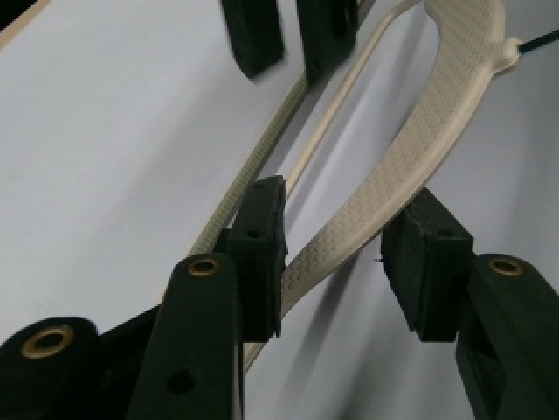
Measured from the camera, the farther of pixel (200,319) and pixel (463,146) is pixel (463,146).
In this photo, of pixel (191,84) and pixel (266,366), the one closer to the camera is pixel (266,366).
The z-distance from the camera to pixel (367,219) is eight centimetres.
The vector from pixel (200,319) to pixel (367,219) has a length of four centimetres.
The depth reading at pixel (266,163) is nineteen centimetres.
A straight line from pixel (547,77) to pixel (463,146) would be six centimetres long.
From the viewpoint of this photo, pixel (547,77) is seventeen centimetres away.
